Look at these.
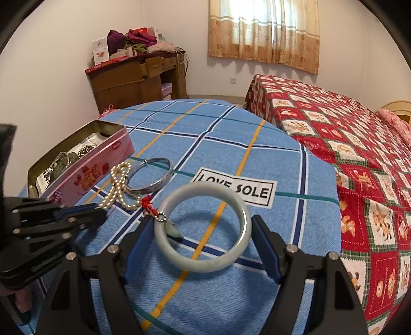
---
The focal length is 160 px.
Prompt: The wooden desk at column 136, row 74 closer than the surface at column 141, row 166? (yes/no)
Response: no

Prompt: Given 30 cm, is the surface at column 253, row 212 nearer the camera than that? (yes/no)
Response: yes

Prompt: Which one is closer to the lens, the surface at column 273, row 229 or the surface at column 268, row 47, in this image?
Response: surface at column 273, row 229

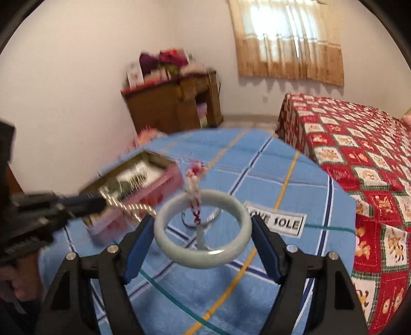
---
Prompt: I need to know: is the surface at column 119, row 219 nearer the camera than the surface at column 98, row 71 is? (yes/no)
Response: yes

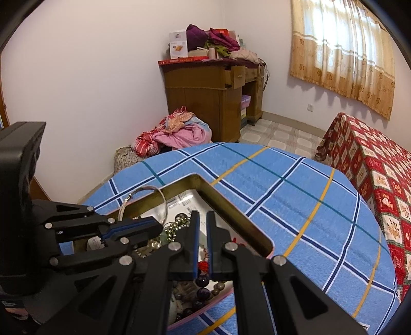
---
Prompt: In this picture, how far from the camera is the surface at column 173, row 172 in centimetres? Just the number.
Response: 27.5

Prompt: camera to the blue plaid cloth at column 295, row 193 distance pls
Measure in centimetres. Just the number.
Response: 21.9

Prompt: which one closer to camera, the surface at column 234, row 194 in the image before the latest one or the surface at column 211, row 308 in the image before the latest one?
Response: surface at column 211, row 308 in the image before the latest one

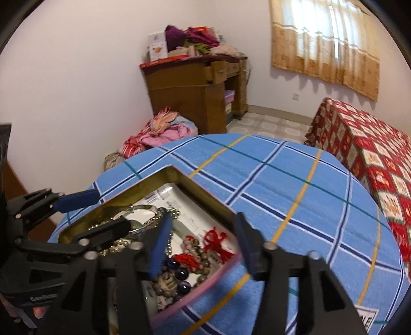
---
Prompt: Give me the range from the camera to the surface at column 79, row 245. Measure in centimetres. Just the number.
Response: 7.1

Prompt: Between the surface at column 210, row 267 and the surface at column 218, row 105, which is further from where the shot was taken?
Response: surface at column 218, row 105

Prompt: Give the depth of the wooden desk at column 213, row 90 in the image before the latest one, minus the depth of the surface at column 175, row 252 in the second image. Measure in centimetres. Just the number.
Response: 89.0

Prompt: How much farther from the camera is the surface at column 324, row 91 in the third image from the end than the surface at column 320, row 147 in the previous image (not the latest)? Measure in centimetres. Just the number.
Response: 31.0

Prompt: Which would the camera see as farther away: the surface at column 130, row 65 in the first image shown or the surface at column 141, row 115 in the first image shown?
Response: surface at column 130, row 65 in the first image shown

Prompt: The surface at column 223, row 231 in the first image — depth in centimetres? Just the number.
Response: 13.4

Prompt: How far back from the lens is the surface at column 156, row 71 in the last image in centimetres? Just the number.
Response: 100.1

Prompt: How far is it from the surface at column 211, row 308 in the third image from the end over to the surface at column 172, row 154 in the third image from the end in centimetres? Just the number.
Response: 34.1

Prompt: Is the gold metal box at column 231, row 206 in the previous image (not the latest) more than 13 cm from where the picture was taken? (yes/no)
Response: yes

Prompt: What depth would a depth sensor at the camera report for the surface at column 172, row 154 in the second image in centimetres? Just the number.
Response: 39.2

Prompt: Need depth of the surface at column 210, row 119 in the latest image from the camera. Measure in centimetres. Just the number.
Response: 114.0

